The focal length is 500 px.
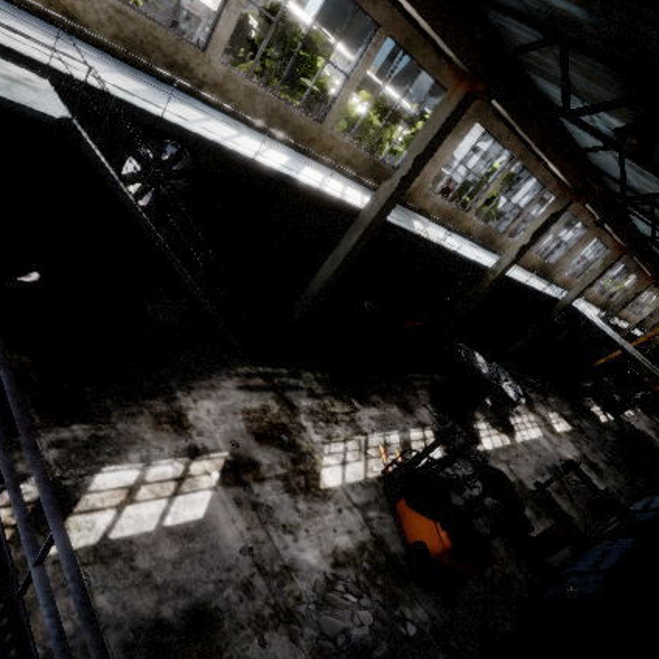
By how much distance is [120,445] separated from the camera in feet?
26.0

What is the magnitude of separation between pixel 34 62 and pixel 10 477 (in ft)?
25.5

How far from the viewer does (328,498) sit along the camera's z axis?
33.6 feet

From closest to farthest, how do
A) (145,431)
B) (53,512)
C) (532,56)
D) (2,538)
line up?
1. (53,512)
2. (2,538)
3. (145,431)
4. (532,56)

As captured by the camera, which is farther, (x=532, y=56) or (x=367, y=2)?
(x=532, y=56)

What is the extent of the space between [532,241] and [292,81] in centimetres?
1777

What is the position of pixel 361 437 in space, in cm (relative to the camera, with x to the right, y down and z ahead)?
(79, 293, 1300)

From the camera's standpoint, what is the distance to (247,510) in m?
8.56

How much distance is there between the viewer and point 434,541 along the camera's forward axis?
985cm

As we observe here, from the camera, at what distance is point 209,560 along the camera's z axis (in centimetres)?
725

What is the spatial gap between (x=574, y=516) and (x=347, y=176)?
13944 millimetres

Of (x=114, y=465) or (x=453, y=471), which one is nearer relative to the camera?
(x=114, y=465)

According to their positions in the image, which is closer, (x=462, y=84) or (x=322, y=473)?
(x=322, y=473)

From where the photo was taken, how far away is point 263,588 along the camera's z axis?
294 inches

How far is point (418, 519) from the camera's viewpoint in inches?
411

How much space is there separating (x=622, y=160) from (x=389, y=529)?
14.8 m

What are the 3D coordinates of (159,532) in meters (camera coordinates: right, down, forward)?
(-2.62, 3.14, 7.10)

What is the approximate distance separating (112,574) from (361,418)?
8.56 metres

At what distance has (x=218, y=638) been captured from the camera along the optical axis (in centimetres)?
637

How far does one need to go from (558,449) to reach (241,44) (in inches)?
1063

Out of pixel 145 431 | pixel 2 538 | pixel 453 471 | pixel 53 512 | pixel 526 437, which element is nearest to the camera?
pixel 53 512

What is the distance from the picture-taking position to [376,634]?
299 inches

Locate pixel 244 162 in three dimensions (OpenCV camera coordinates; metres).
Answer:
(-1.87, -3.47, 10.97)
